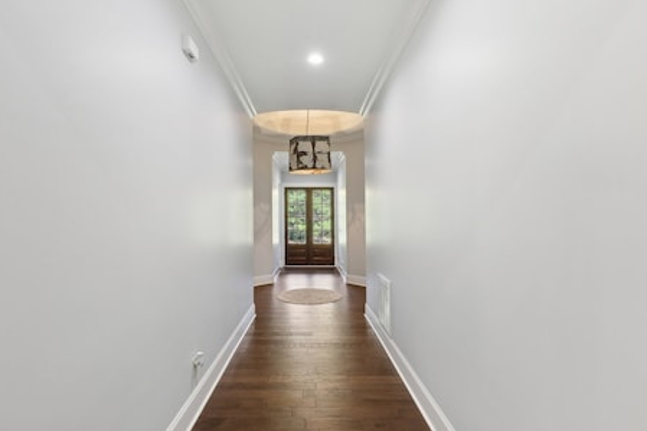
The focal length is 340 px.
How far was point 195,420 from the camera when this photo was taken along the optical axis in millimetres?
2030

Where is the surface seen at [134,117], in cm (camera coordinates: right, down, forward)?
(-79, -41, 137)

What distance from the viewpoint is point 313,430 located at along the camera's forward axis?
78.7 inches

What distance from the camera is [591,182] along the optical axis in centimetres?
90

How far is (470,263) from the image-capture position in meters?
1.57

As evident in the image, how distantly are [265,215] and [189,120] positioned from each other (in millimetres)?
4443

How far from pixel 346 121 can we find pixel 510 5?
11.0 ft

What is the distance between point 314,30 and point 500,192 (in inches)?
70.6

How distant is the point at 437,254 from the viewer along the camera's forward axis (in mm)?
1957

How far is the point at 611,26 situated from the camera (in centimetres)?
82

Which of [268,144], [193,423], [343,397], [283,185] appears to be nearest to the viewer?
[193,423]

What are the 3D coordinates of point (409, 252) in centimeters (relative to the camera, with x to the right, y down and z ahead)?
(61, 26, 249)

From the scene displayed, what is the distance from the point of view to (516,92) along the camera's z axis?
1200mm

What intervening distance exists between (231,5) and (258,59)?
774mm

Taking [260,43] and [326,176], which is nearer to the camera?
[260,43]

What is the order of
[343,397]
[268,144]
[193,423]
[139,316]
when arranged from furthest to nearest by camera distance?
[268,144]
[343,397]
[193,423]
[139,316]

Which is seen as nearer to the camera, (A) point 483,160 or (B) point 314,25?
(A) point 483,160

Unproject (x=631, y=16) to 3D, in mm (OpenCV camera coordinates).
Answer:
(675, -440, 778)

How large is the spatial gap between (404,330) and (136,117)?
2.30 meters

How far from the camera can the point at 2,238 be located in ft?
2.55

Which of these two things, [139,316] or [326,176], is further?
[326,176]

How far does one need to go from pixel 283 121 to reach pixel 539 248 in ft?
12.4

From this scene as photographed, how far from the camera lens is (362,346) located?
3.28 metres
